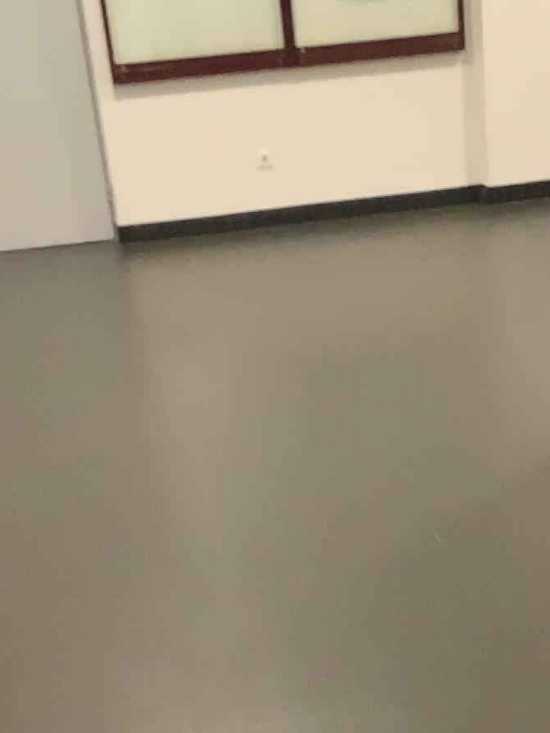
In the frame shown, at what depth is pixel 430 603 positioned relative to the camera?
9.63 feet

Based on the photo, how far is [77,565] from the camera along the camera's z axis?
10.9 feet

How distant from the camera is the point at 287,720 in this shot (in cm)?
256

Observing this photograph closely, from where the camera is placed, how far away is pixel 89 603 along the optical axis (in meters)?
3.13

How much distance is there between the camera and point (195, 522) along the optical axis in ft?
11.4

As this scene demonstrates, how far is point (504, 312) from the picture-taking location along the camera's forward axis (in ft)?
16.4

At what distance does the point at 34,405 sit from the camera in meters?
4.55

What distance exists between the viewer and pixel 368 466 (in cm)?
372

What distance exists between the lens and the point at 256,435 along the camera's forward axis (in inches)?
159
